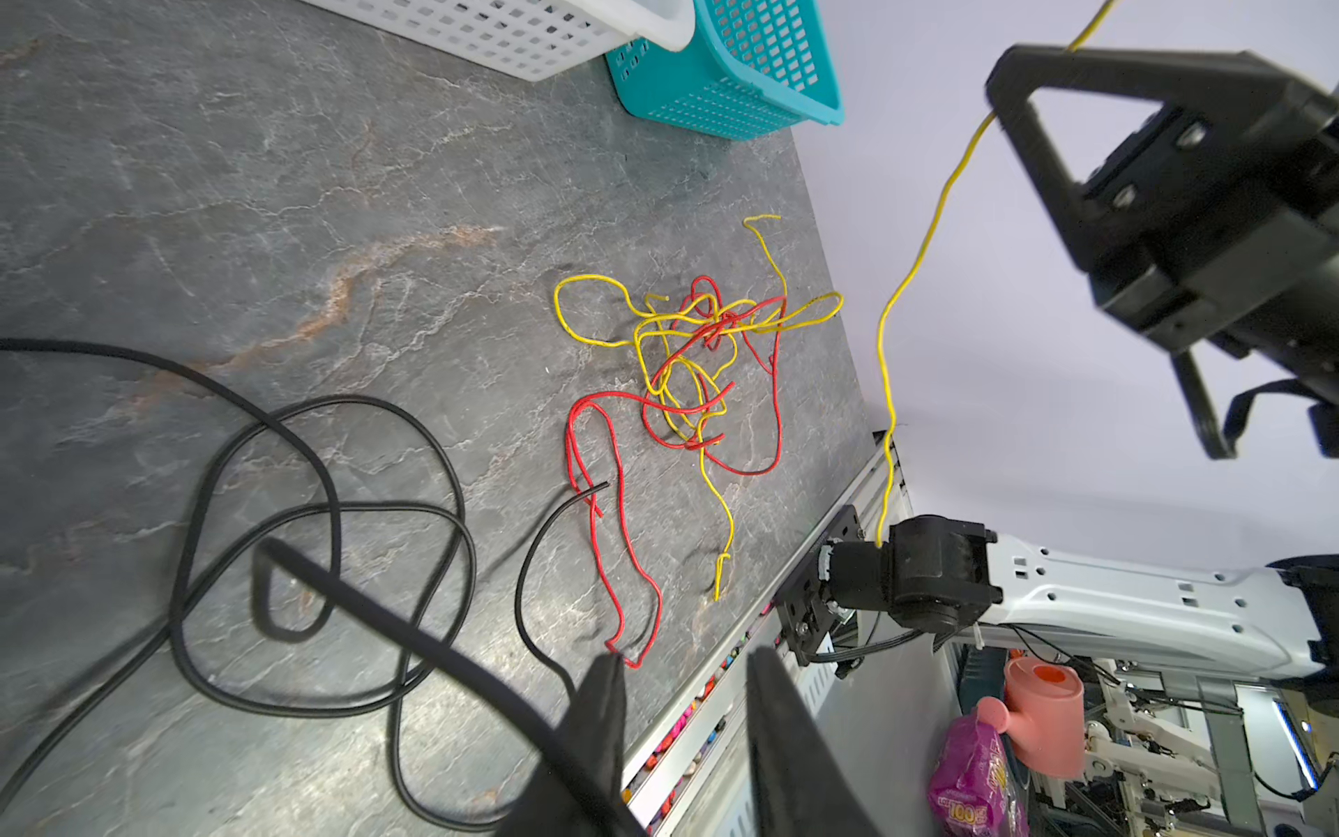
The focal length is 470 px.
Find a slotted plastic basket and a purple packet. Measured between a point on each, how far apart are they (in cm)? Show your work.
Slotted plastic basket: pixel (532, 39), depth ≈ 25.1 cm
Purple packet: pixel (973, 797), depth ≈ 56.6 cm
Offset across the image ≈ 75.6 cm
Depth offset = 56.6 − 25.1 = 31.5 cm
Straight-line distance = √(offset across the image² + depth offset²) = √(75.6² + 31.5²) = 81.9 cm
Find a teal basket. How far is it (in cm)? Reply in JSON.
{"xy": [750, 79], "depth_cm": 32.1}
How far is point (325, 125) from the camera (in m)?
0.218
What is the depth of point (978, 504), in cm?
70.3
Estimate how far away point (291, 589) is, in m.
0.181
